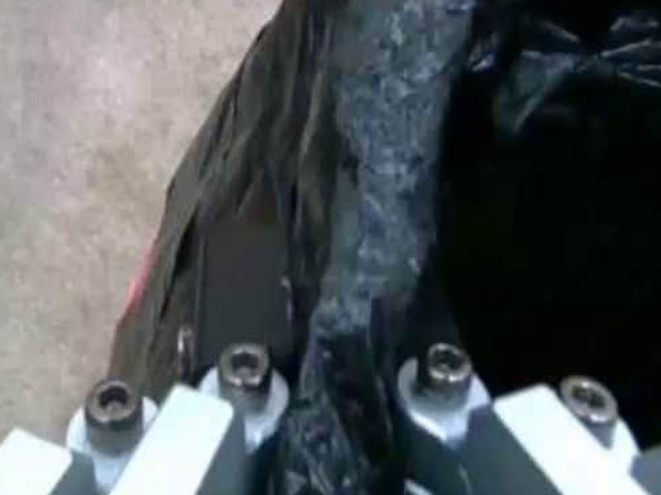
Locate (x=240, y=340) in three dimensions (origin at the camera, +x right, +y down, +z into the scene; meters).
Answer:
(-0.014, 0.011, 0.102)

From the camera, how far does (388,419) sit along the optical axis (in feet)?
0.319

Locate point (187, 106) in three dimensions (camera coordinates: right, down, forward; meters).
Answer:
(-0.141, -0.104, 0.634)

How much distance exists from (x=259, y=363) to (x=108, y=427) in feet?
0.073

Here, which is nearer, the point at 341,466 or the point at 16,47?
the point at 341,466

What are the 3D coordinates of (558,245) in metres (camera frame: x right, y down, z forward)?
(0.076, -0.001, 0.237)

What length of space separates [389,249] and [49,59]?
1.865ft

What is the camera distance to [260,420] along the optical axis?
0.305 feet

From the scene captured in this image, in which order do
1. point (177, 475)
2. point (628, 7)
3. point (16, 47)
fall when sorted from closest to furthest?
point (177, 475), point (628, 7), point (16, 47)

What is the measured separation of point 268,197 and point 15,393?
370mm

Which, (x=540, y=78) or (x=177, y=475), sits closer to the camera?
(x=177, y=475)

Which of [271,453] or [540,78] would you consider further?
[540,78]

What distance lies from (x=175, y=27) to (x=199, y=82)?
64 mm

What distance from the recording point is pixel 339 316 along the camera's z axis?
98 millimetres

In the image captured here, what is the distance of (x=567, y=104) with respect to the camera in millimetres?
209

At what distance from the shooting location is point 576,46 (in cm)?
20.1

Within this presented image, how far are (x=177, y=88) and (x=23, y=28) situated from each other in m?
0.152

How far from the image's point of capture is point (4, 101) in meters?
0.538

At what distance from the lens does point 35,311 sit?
45.8 cm

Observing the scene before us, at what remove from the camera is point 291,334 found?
0.102m

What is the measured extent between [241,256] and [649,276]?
0.584 feet

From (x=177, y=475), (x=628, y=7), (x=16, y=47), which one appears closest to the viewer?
(x=177, y=475)

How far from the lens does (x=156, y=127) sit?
0.603 meters
